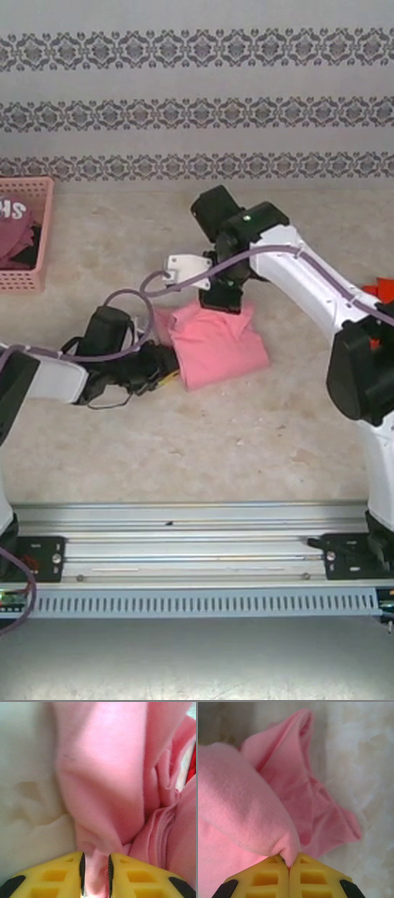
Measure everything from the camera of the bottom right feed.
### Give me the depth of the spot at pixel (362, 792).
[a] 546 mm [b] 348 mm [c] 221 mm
c

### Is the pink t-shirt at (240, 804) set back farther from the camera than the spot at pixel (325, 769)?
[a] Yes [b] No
b

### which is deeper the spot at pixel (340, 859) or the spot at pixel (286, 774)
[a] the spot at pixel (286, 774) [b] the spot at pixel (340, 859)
b

